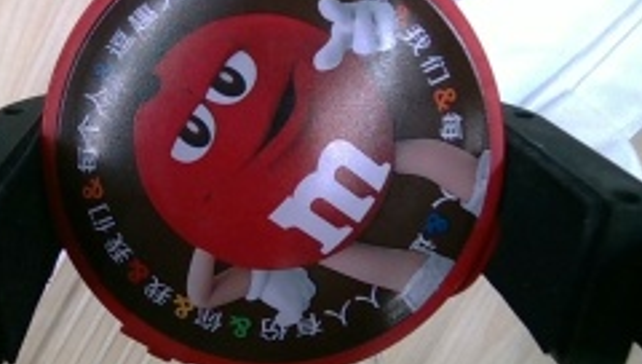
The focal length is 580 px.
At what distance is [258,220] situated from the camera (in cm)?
7.4

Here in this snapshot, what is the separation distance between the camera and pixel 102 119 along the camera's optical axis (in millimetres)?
71

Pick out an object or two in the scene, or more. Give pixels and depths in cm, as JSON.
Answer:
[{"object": "round red candy tin", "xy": [274, 145], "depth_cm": 7.2}]

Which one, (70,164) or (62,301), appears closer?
(70,164)

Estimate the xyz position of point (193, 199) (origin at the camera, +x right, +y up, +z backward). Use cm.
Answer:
(-1.6, -0.2, -7.2)

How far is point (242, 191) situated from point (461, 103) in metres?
0.030

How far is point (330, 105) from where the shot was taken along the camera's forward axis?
73 mm

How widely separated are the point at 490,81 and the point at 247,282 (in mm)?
40

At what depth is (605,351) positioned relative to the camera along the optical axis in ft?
0.259

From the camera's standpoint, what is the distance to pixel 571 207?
7.5 cm

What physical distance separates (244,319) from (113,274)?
0.059ft

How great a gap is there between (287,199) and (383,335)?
2.3cm

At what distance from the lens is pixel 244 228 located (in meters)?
0.074

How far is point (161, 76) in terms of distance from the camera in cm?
7.0

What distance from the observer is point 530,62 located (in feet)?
0.819

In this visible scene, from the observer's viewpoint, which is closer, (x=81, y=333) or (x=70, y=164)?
(x=70, y=164)

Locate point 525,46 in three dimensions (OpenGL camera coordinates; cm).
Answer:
(8.2, 5.6, -25.0)

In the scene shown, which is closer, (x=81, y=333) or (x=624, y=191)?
(x=624, y=191)
